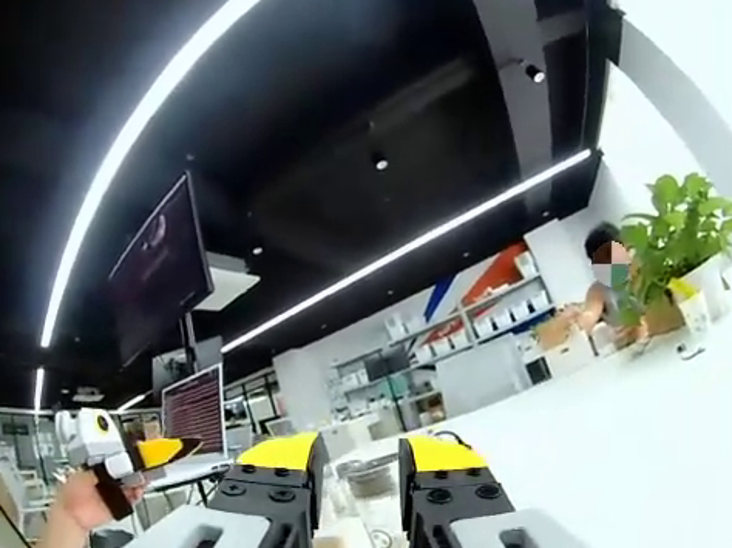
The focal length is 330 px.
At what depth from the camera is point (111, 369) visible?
4866 millimetres

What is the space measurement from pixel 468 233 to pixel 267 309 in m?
3.52

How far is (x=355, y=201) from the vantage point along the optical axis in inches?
147.56

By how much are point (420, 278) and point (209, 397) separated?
5406mm

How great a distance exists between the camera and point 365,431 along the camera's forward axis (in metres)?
3.65

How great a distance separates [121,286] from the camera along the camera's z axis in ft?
3.00

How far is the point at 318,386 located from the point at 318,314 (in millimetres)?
1448

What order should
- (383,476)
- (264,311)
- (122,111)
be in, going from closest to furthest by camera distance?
(383,476) → (122,111) → (264,311)

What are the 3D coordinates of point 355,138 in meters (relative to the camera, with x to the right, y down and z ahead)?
(-0.095, -1.306, 2.936)

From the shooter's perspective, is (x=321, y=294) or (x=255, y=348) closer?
(x=321, y=294)

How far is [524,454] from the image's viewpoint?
1.367ft

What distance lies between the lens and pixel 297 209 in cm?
354.0

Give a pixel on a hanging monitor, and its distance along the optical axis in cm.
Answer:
(161, 266), 79.1 cm

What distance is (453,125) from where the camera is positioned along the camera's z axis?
10.109 feet

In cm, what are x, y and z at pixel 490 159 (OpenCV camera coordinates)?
(154.0, -144.3, 368.4)

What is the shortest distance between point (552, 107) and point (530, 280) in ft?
9.76

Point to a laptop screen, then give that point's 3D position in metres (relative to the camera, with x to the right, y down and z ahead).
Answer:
[192,406], at (-0.482, 0.360, 0.754)

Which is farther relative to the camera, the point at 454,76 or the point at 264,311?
the point at 264,311

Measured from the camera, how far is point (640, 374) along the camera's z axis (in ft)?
1.53
